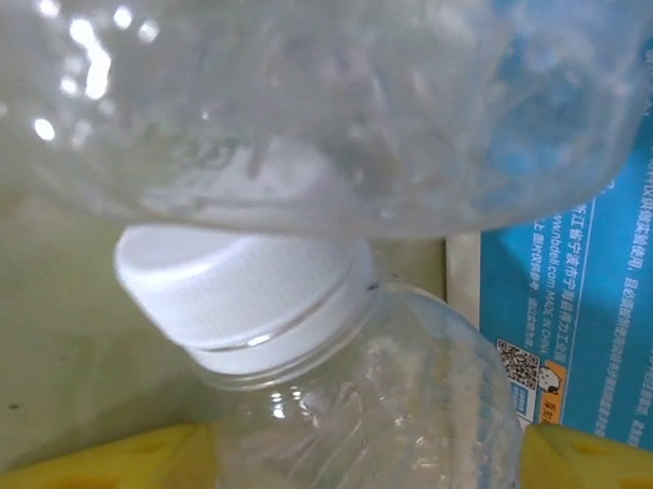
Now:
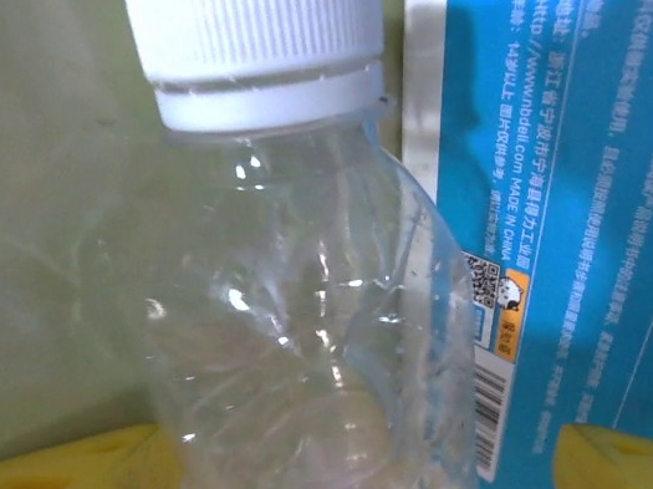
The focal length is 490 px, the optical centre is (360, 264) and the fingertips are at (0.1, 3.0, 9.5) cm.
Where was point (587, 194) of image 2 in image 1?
[613, 314]
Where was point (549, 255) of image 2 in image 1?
[582, 355]
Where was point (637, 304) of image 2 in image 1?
out of view
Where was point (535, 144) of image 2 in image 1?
[565, 268]
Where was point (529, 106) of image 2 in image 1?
[558, 238]
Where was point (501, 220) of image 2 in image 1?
[539, 322]
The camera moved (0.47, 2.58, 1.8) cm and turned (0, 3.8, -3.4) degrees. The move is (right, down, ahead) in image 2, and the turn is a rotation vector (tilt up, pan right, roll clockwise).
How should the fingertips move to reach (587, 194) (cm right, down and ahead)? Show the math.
Same point in image 1: (613, 314)
Lens distortion: small
Without the rotation = (613, 314) rotated by (0, -3.8, 3.4) degrees = (570, 326)
Disparity in y = 326 - 194 = 132 px
Pixels from centre = 326 - 264 = 62 px
Depth = (focal length * move down - pixels from centre * move ahead) / disparity = (490 * 2.58 - 62 * 1.8) / 132 = (1264.2 - 111.6) / 132 = 1152.6 / 132 = 8.7 cm
Right of the camera = (x - centre x) * depth / focal length = (587 - 360) * 8.7 / 490 = 4.0 cm
Down from the camera = (y - centre y) * depth / focal length = (194 - 264) * 8.7 / 490 = -1.2 cm
From the fingertips = (right, down, depth) - fingertips = (4.0, -1.2, 8.7) - (0.1, 3.0, 9.5) = (3.9, -4.2, -0.8) cm
Between the fingers? no
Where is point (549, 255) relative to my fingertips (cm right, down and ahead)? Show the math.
Same point in image 1: (582, 355)
Lens distortion: small
Without the rotation = (582, 355) rotated by (0, -3.8, 3.4) degrees = (538, 364)
Disparity in y = 364 - 255 = 109 px
Pixels from centre = 364 - 264 = 100 px
Depth = (focal length * move down - pixels from centre * move ahead) / disparity = (490 * 2.58 - 100 * 1.8) / 109 = (1264.2 - 180) / 109 = 1084.2 / 109 = 9.9 cm
Right of the camera = (x - centre x) * depth / focal length = (549 - 360) * 9.9 / 490 = 3.8 cm
Down from the camera = (y - centre y) * depth / focal length = (255 - 264) * 9.9 / 490 = -0.2 cm
From the fingertips = (right, down, depth) - fingertips = (3.8, -0.2, 9.9) - (0.1, 3.0, 9.5) = (3.7, -3.2, 0.4) cm
Between the fingers? no
